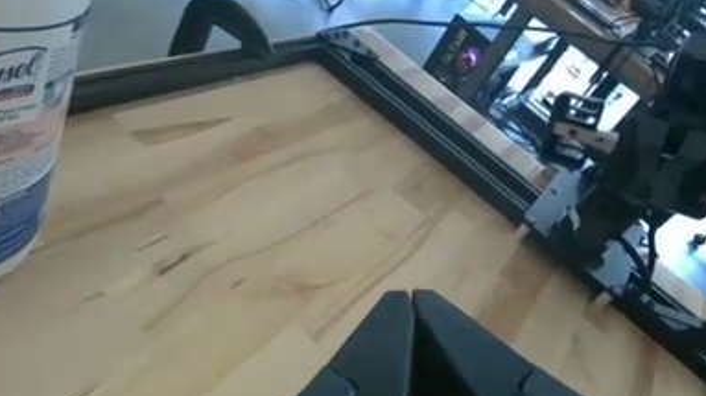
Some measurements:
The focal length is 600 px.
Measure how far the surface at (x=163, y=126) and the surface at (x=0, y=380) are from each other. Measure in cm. Just about 25.1 cm.
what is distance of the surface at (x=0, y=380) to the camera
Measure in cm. The surface at (x=0, y=380) sits about 28.9 cm away.
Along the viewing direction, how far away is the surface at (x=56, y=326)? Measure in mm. 322 mm, roughly.
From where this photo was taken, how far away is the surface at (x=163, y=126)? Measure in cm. Close to 49.1 cm.
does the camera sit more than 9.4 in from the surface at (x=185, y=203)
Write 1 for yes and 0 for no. 1
